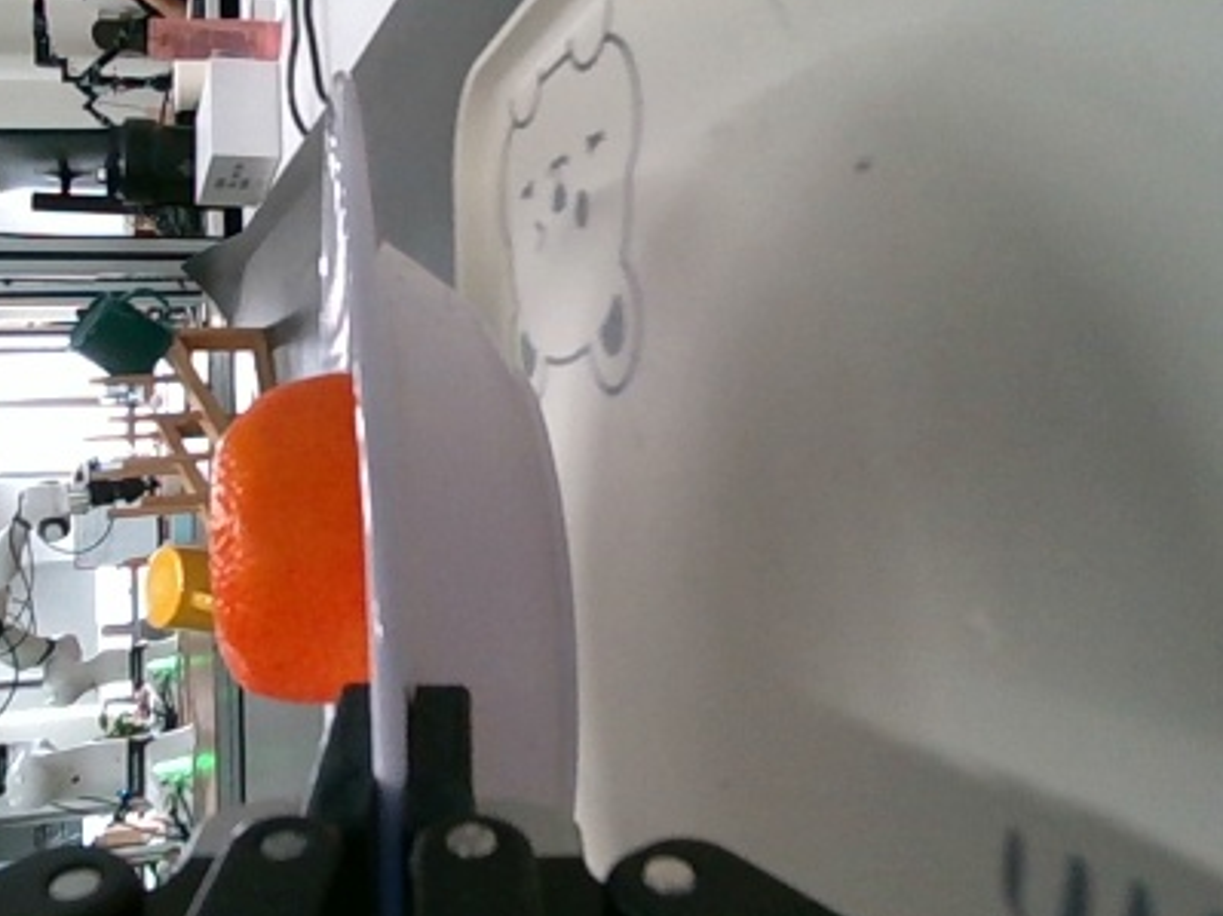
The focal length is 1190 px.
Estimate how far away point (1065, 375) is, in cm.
15.2
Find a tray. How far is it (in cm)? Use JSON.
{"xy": [1003, 231], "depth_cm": 16.3}
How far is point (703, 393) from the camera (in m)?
0.25
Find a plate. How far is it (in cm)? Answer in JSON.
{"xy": [467, 500], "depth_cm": 18.1}
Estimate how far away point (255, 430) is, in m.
0.22
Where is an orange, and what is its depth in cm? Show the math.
Location: (286, 534)
Opposite edges: (276, 388), (296, 703)
Apparent span = √((296 − 276)² + (703 − 388)²) = 316 px
Physical span ≈ 5.7 cm
Depth = focal length × physical span ÷ apparent span = 1190 × 5.7 ÷ 316 = 21.5 cm
